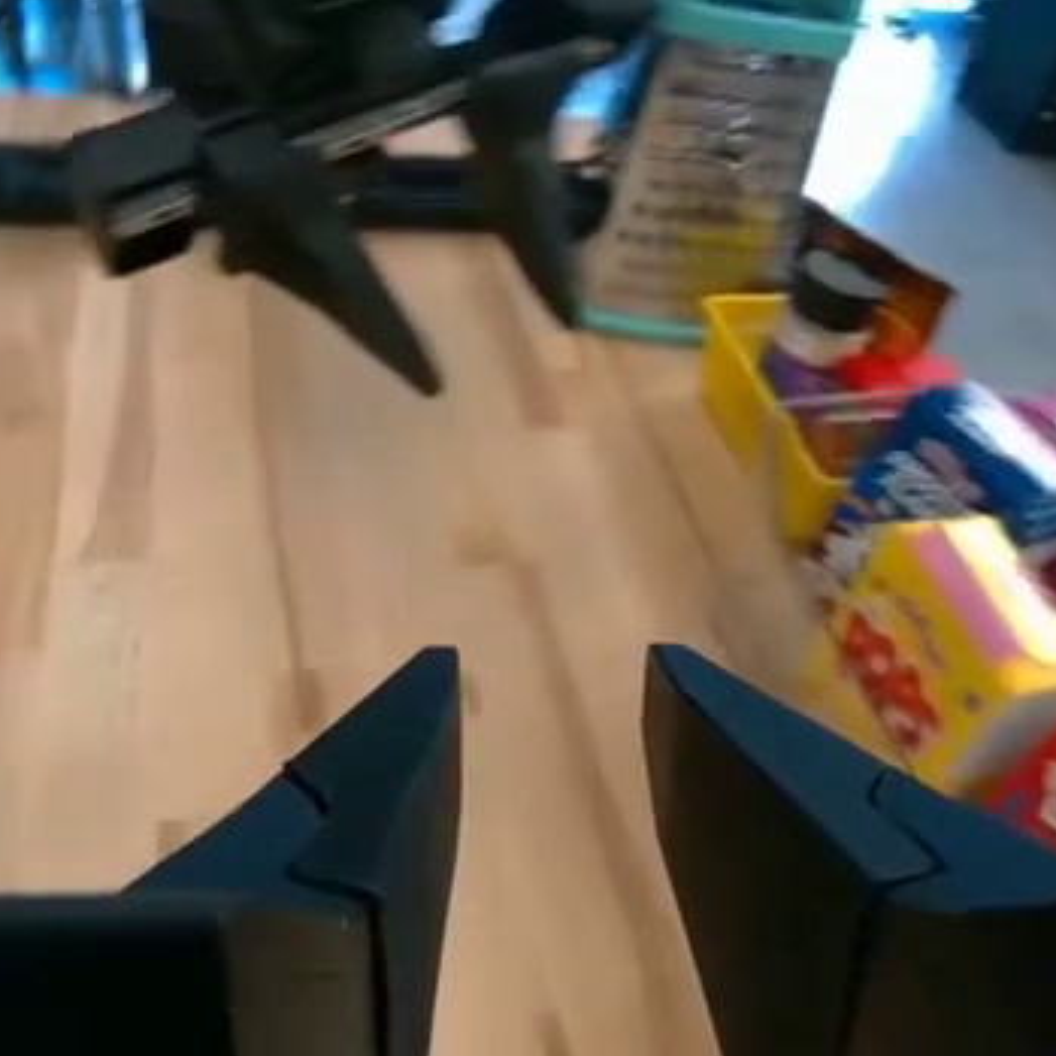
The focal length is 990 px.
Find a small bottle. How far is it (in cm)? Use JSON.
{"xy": [824, 328], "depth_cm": 49.2}
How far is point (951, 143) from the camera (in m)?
3.17
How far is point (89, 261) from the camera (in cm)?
59.9
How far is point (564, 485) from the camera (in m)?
0.52
